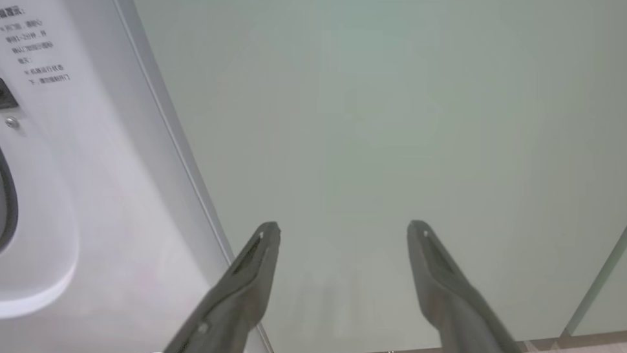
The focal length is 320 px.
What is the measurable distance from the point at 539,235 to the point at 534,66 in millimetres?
182

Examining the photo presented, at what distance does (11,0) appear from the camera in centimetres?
20.6

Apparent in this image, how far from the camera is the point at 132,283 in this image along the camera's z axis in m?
0.346

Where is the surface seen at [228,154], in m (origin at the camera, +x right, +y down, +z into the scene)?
(-0.070, -0.017, 0.272)

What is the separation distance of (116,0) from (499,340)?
0.274 meters

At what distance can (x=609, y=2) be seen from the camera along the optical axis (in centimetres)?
19.7

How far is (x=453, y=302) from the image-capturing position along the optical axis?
0.235ft

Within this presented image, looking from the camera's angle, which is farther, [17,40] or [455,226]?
[455,226]

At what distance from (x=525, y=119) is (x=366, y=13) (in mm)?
152

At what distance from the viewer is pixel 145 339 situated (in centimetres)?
41.0

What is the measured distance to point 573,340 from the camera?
0.482 meters

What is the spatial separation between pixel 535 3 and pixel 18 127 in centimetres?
40.1

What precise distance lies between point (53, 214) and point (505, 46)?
1.378ft

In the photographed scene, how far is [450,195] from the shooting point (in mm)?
285

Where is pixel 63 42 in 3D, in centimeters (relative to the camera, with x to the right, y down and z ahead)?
(-15.9, -8.5, 21.8)

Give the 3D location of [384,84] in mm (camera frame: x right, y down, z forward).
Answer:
(53, -67, 235)

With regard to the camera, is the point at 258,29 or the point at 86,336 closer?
the point at 258,29

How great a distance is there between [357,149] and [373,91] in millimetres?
49

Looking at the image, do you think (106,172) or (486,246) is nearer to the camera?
(106,172)

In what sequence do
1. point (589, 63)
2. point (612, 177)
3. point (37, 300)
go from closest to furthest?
point (589, 63) → point (612, 177) → point (37, 300)

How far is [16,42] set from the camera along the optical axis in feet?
0.719

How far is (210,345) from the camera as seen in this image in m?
0.064

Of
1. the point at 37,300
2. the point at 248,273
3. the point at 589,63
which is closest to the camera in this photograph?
the point at 248,273
